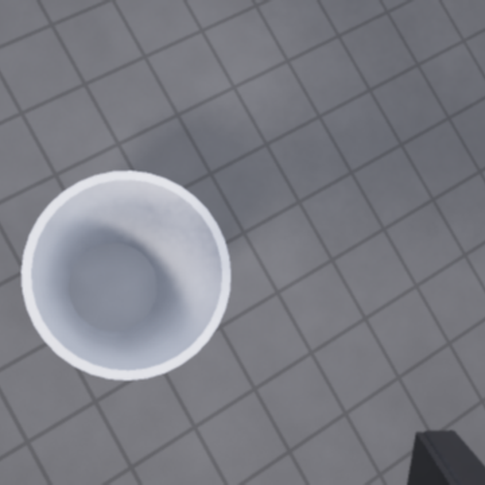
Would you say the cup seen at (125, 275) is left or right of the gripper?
Going by the photo, left.
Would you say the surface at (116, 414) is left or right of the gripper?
Going by the photo, left.
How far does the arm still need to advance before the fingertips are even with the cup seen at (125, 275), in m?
Something like 0.176 m.
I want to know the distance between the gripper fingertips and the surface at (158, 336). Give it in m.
The fingertips are 0.128 m from the surface at (158, 336).
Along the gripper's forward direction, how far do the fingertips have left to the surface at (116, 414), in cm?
Around 14.6 cm forward.
